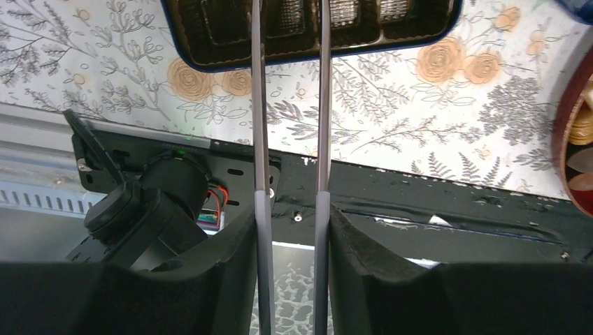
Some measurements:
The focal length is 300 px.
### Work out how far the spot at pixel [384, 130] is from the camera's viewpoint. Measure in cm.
28.9 cm

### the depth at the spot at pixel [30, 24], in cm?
23.5 cm

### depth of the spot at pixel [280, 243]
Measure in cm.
36.6 cm

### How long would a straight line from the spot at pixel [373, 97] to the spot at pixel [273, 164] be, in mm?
115 mm

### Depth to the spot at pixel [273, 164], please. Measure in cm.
30.1 cm

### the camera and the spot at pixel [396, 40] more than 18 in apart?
No

